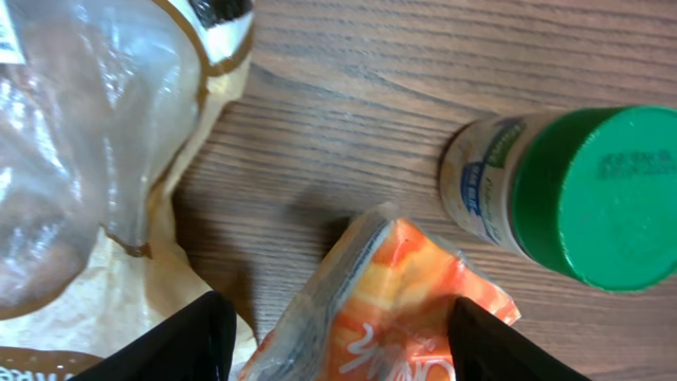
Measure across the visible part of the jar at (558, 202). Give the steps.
Physical span ≈ 5.9 cm
Edges: (558, 112), (558, 271)
Span in the image = 271 - 112 = 159 px
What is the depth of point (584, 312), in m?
0.228
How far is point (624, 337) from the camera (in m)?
0.238
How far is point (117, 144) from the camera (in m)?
0.117
